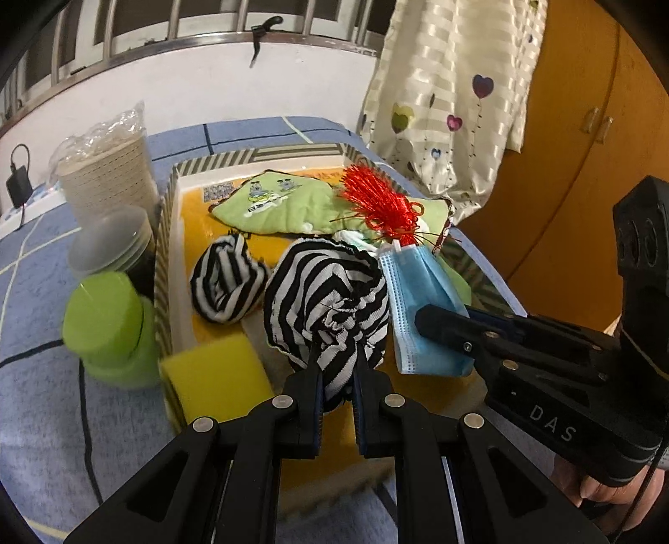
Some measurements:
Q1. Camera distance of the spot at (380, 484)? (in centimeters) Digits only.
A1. 10.6

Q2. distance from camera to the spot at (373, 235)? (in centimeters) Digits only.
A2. 17.3

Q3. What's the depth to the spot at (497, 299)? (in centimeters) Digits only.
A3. 17.6

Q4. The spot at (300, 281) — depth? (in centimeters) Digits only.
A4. 11.8

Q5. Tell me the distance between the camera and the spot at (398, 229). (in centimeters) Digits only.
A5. 16.9

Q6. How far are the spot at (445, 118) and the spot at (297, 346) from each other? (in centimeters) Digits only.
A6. 69.6

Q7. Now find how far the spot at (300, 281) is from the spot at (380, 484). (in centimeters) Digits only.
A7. 11.6

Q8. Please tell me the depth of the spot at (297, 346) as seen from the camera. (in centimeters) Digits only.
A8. 11.1

